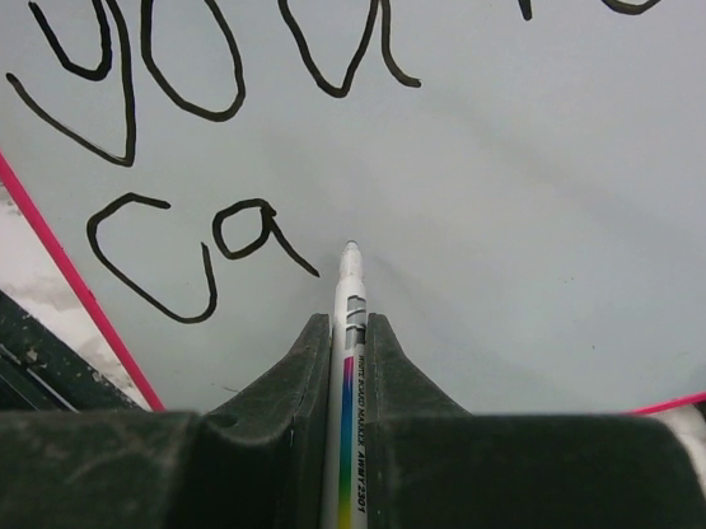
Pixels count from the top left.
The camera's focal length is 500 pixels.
what depth is the point at (449, 510) at
Give it in millimetres. Just the number. Answer: 33
what depth is the point at (627, 202) at
Give it in millimetres. Just the number. Answer: 203
what depth is the point at (9, 157) at
Give it in millimetres. Just the number. Answer: 177
what depth is the point at (518, 254) at
Give it in millimetres. Just the number. Answer: 212
